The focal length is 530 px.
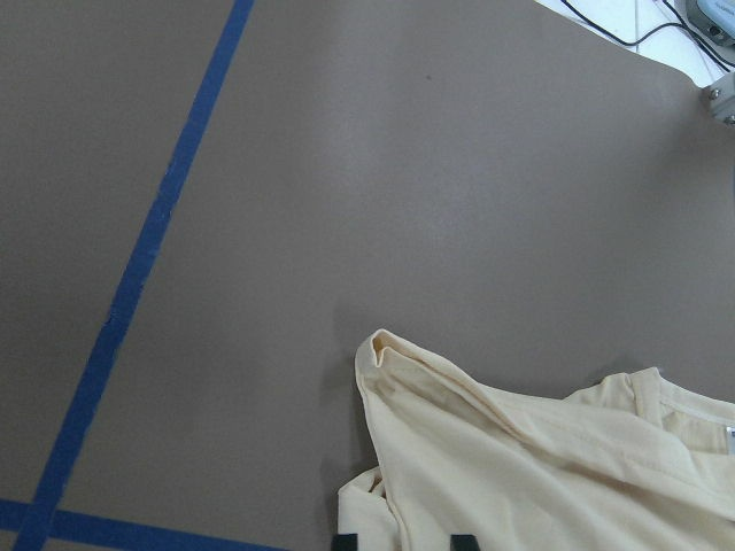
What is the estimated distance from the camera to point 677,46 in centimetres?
64.8

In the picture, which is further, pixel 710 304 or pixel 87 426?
pixel 710 304

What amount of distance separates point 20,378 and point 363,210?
17.7 cm

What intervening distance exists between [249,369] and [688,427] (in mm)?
269

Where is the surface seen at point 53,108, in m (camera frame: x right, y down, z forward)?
(-0.147, -0.080, 0.249)

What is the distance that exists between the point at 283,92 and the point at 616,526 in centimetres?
29.5

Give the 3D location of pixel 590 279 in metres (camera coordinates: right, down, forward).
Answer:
(0.142, 0.001, 0.341)

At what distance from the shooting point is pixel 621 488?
290 mm

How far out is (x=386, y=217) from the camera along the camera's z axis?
0.299m

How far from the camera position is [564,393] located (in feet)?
1.005

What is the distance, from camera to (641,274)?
35.9 cm

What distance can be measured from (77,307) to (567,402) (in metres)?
0.253

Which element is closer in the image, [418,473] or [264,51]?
[418,473]

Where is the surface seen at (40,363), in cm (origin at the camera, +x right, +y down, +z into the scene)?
(-13.3, 3.4, 21.6)

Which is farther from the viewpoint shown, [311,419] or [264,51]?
[264,51]

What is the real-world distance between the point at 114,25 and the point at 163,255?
127mm

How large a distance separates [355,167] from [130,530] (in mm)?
206

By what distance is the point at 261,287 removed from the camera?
0.260 meters

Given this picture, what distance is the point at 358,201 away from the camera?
0.970 ft

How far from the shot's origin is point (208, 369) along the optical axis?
0.239 metres

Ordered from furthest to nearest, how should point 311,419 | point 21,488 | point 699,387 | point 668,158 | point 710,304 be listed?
point 668,158 > point 710,304 > point 699,387 > point 311,419 > point 21,488

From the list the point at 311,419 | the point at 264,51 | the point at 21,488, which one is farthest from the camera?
the point at 264,51

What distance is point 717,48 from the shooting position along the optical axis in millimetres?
679
